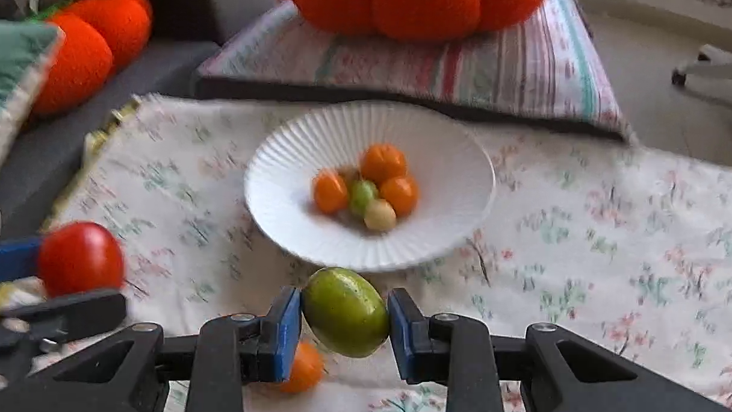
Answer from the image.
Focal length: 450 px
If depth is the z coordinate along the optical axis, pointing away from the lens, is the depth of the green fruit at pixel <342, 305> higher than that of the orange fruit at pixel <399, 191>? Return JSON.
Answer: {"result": "no"}
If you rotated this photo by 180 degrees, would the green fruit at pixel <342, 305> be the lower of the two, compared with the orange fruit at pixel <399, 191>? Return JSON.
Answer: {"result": "no"}
